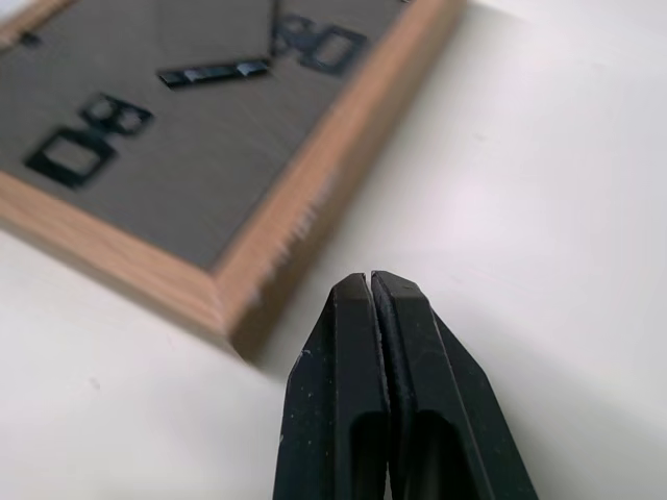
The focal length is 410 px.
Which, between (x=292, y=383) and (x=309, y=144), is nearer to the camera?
(x=292, y=383)

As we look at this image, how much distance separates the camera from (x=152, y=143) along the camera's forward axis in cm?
11.4

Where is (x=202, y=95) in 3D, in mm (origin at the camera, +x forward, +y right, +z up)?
(123, -38, 46)

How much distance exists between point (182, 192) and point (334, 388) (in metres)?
0.07

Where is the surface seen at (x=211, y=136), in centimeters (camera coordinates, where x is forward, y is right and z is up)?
(11.4, -3.3, 3.1)

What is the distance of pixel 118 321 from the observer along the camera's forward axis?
10.2cm

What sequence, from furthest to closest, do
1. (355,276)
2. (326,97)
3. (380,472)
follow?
(326,97), (355,276), (380,472)

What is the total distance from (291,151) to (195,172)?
0.084ft

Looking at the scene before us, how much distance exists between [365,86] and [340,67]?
1.3 cm

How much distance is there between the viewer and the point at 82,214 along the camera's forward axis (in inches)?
3.93

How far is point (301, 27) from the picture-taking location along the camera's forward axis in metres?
0.14

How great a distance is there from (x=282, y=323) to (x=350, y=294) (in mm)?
28

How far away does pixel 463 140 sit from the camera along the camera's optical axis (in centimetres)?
13.2

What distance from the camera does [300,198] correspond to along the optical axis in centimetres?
9.6

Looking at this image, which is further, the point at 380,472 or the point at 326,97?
the point at 326,97

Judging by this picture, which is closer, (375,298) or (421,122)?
(375,298)

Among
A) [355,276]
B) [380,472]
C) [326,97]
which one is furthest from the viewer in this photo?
[326,97]

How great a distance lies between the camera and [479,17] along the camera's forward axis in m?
0.17

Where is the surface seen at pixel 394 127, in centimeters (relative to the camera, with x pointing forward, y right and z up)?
(13.4, 2.2, 4.0)

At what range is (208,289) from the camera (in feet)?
0.29

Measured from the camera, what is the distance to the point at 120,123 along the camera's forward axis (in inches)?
4.72

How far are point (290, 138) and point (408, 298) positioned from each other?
0.195ft

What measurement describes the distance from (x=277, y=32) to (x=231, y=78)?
2.6 cm
